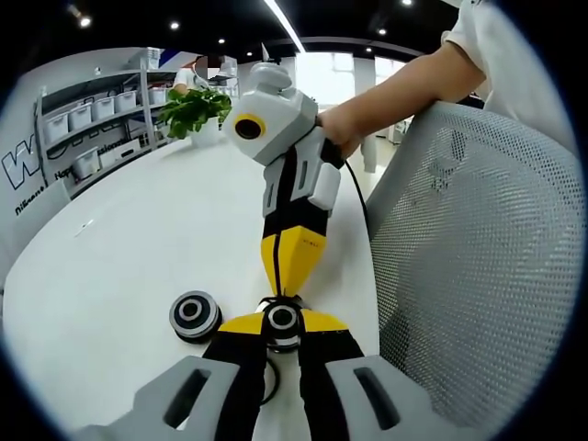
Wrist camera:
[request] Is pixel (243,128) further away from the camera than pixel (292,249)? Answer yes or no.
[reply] yes
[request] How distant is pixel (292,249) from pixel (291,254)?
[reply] 0.4 cm
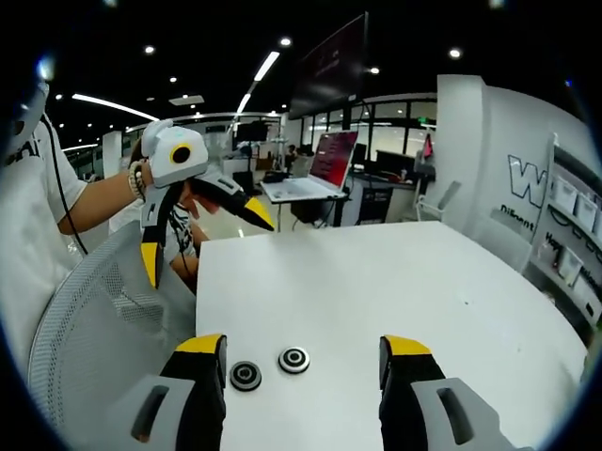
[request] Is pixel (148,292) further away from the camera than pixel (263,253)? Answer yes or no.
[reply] no
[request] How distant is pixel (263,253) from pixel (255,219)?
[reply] 28.4 cm
